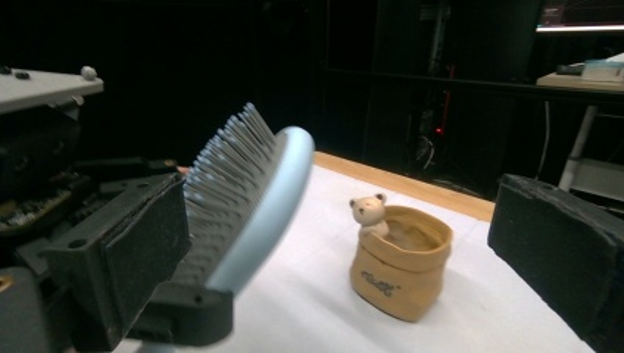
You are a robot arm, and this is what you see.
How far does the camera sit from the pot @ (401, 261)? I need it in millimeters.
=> ~254 mm
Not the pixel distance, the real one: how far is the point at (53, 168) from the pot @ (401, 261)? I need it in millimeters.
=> ~231 mm
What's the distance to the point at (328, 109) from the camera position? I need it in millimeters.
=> ~1576 mm
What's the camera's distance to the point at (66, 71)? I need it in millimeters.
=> ~946 mm
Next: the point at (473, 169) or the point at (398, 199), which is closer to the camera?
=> The point at (398, 199)
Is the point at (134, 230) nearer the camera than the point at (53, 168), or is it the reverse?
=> The point at (134, 230)
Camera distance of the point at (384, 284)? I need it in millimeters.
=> ~272 mm
